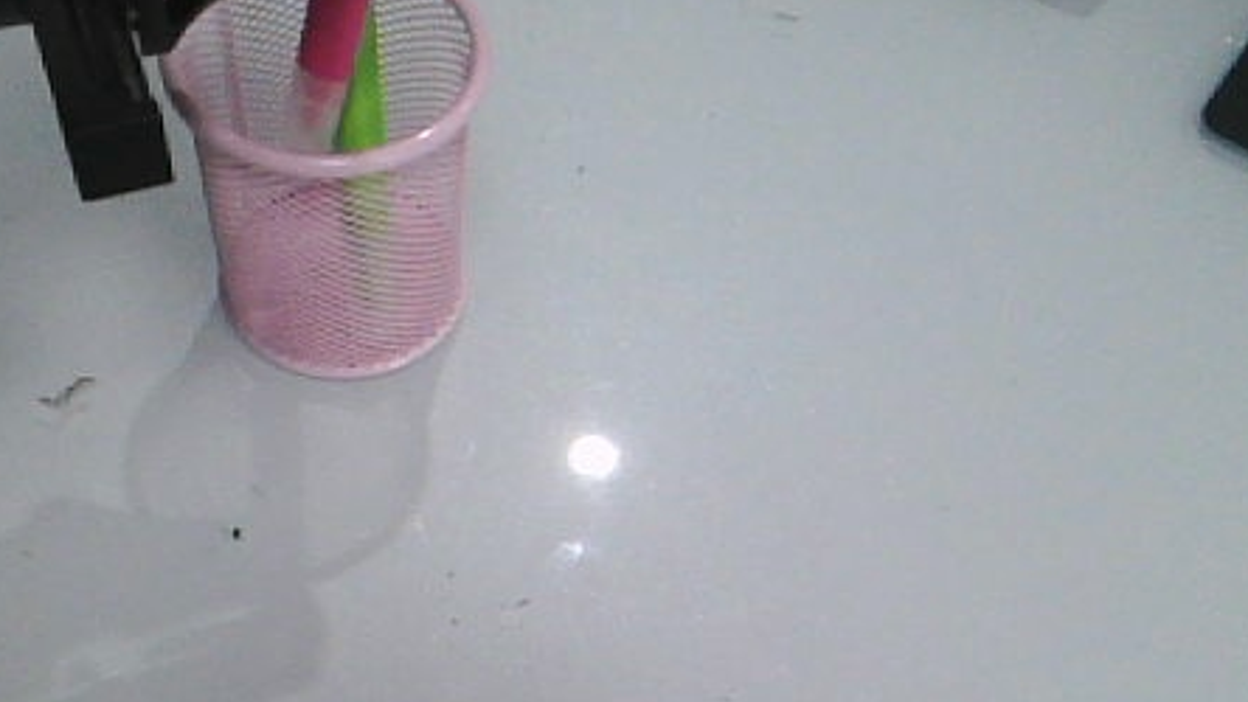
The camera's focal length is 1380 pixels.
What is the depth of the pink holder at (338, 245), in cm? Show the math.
True span ≈ 7.4 cm
Opposite edges: (208, 202), (464, 135)
Span in the image = √((464 − 208)² + (202 − 135)²) = 265 px
Depth = focal length × true span / span in the image = 1380 × 7.4 / 265 = 38.5 cm
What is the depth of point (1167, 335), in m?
0.474
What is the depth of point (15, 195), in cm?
47.7
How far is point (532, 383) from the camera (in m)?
0.449
